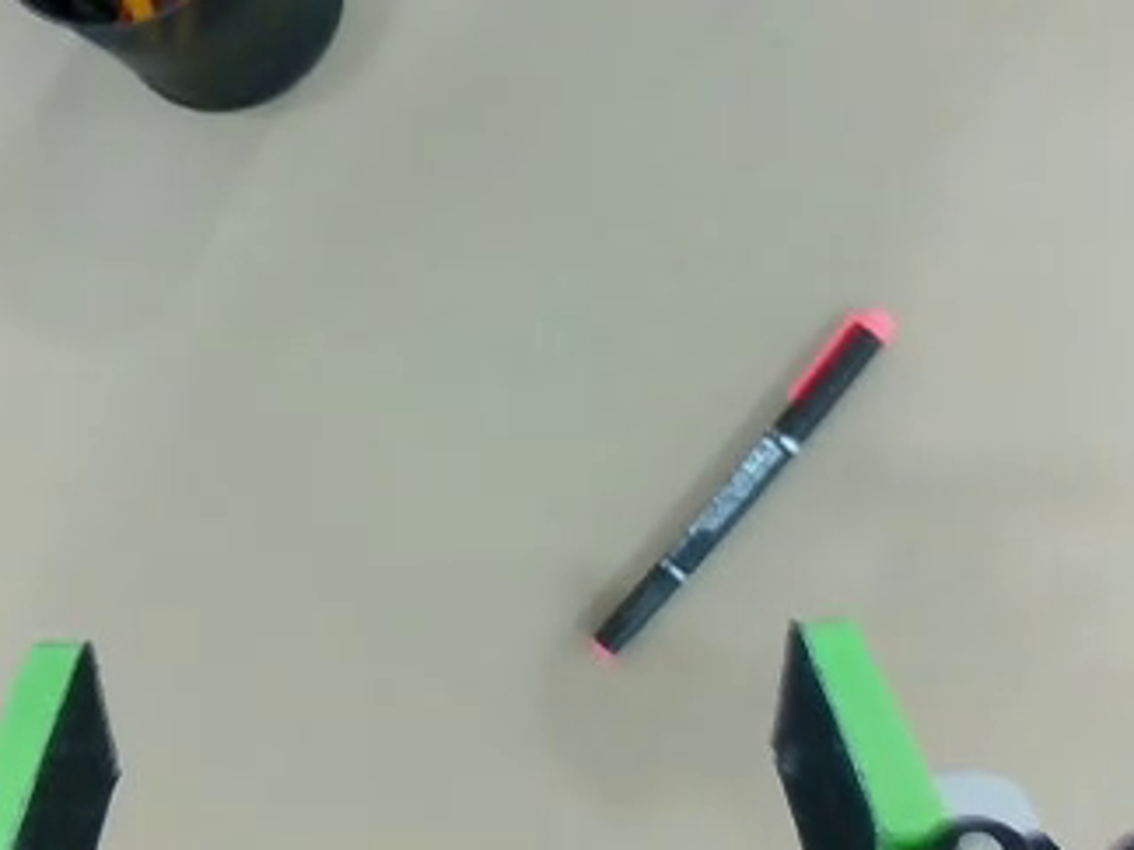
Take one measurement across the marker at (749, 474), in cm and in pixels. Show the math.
Physical span: about 13.7 cm
Endpoints: (602, 658), (881, 312)
Span in the image = sqrt((881 - 602)^2 + (658 - 312)^2) = 444 px
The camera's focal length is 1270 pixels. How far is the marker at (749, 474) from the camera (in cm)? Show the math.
Distance = focal length * physical span / span in the image = 1270 * 13.7 / 444 = 39.2 cm
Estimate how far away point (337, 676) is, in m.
0.403
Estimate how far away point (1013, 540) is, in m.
0.369
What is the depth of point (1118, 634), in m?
0.360
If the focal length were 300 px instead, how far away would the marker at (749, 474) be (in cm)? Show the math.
Distance = focal length * physical span / span in the image = 300 * 13.7 / 444 = 9.3 cm
